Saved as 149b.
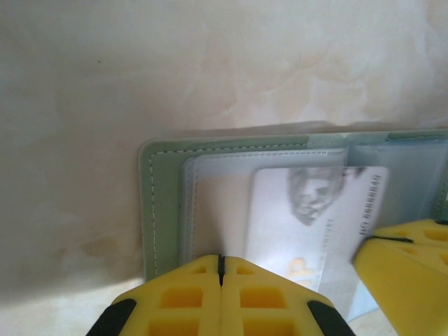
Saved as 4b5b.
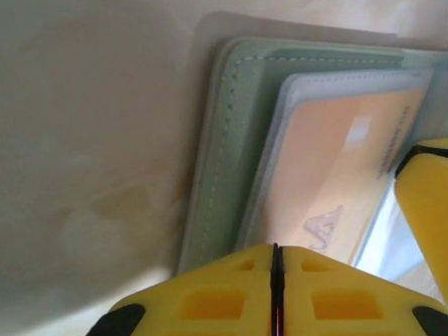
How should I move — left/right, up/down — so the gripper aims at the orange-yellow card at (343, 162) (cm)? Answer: 1.7 to the right / 1.6 up
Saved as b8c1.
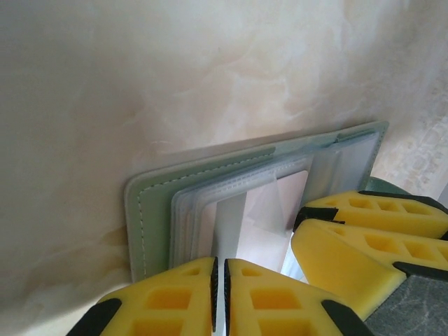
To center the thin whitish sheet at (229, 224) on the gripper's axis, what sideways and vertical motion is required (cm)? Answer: 0.3 to the right / 1.3 up
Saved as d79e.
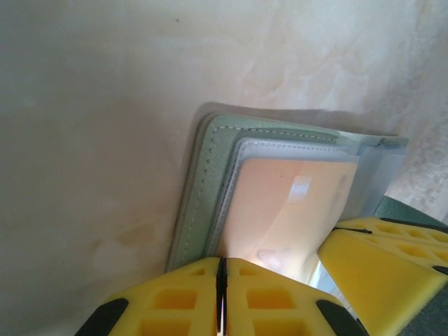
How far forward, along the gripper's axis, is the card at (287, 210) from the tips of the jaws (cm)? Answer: 1.4
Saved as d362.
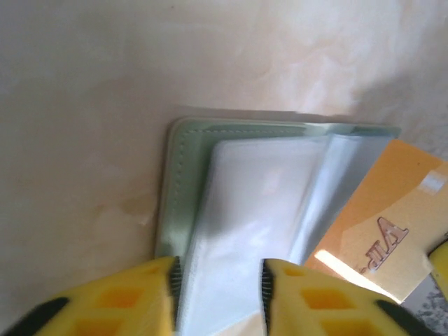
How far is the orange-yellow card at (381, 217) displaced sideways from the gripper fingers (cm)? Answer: 8.0 to the right
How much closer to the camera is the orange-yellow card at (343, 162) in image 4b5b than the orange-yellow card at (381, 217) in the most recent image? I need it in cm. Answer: 3.0
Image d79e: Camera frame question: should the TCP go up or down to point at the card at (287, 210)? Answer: up
